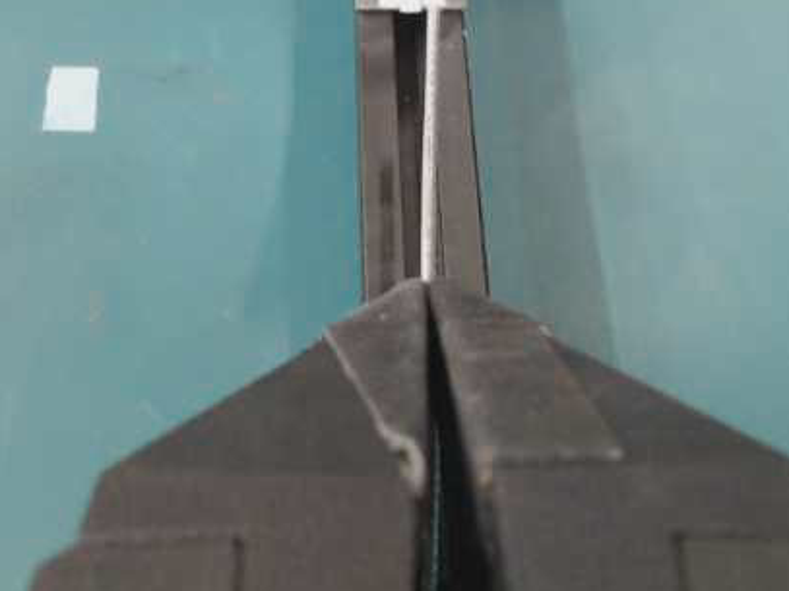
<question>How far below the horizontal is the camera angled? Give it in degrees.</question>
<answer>roughly 57 deg</answer>
